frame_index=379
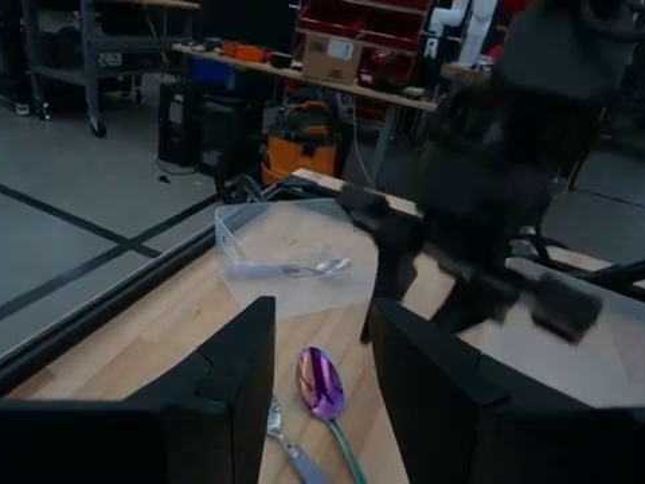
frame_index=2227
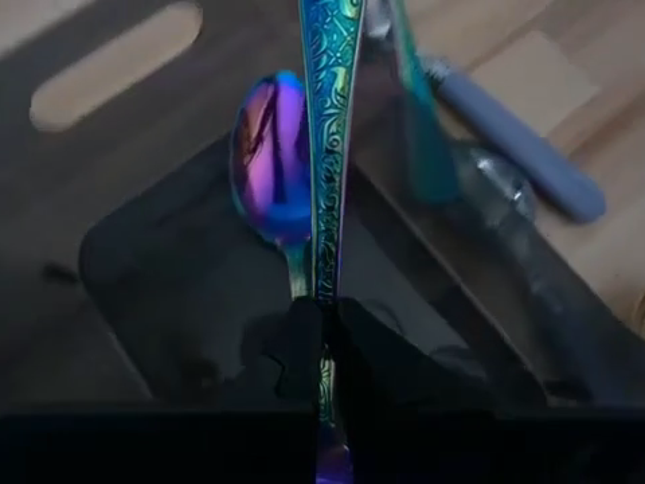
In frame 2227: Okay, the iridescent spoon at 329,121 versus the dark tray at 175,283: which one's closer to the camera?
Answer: The iridescent spoon.
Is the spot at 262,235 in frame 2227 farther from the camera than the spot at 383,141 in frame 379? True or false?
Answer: False.
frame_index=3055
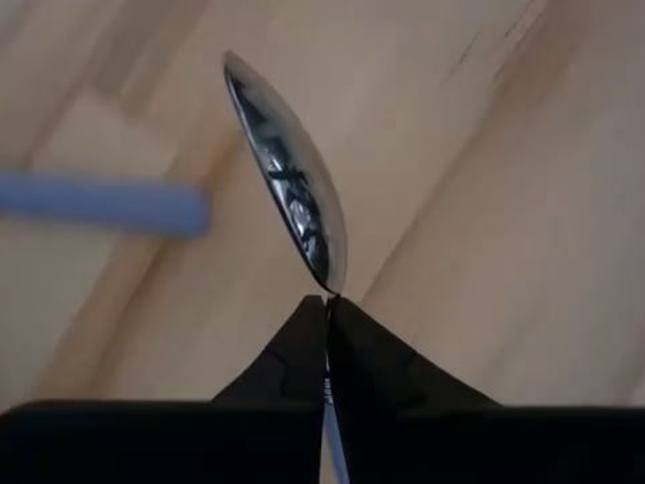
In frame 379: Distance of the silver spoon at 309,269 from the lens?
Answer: 0.57m.
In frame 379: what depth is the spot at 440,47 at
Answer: 2.46m.
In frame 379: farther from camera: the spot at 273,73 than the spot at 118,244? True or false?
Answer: True.
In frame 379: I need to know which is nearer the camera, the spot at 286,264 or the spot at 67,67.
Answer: The spot at 286,264.
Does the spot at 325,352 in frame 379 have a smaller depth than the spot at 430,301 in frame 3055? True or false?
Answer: False.
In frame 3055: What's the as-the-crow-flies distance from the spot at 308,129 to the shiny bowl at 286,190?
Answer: 0.08m.
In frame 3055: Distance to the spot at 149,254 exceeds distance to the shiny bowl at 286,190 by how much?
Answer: 0.06m.
